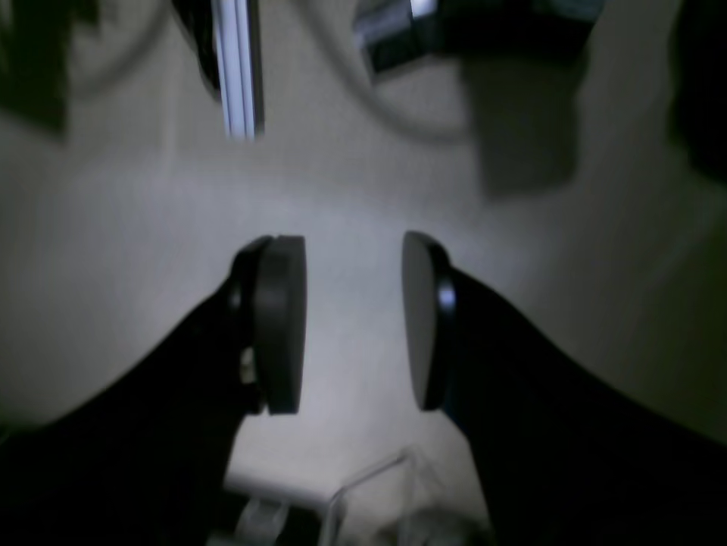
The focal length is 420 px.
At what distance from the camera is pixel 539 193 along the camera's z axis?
254mm

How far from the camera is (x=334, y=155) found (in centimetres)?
26.2

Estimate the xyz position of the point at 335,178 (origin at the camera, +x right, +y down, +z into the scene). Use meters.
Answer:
(-0.018, -0.061, 0.268)

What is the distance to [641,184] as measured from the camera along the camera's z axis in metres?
0.24

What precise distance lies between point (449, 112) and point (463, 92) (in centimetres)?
1.3

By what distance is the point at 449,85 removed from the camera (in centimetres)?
23.6

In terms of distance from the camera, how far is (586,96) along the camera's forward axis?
0.23m

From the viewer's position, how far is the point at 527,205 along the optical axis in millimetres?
259

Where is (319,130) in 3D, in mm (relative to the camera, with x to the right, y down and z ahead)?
(-28, -88, 256)

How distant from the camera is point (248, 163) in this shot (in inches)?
10.66

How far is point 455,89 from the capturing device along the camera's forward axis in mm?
237

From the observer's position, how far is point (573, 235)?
0.863ft

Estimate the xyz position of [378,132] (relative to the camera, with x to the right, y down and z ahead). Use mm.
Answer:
(9, -85, 253)
